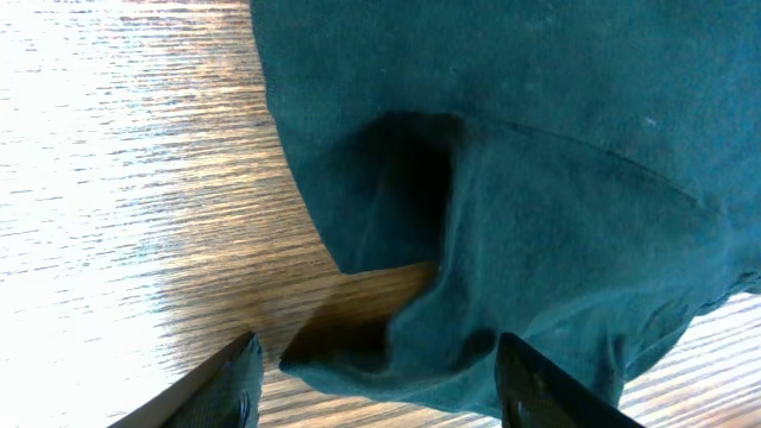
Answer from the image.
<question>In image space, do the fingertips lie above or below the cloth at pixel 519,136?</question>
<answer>below</answer>
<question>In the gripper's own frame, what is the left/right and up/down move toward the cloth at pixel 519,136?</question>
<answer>right: 1.5 inches and up: 1.8 inches</answer>
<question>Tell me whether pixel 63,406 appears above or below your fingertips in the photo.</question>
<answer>below</answer>
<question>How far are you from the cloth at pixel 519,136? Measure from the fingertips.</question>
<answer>about 2.6 inches</answer>
